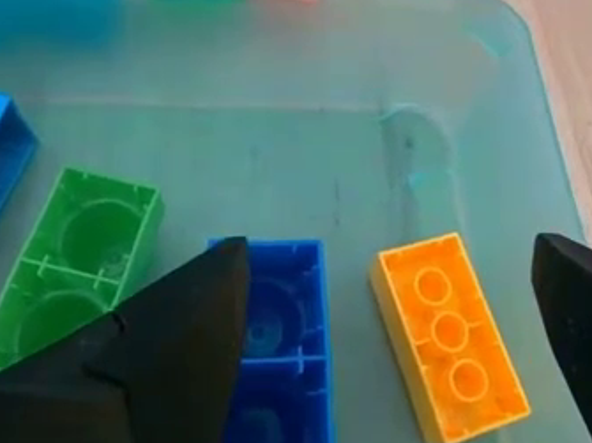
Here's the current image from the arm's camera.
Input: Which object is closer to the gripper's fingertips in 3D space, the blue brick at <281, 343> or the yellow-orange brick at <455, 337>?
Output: the blue brick
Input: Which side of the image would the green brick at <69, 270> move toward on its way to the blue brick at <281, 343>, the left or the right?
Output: right
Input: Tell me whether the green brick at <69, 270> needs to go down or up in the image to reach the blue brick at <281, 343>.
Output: down
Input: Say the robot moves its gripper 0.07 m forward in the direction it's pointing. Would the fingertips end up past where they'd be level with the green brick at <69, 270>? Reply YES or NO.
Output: YES
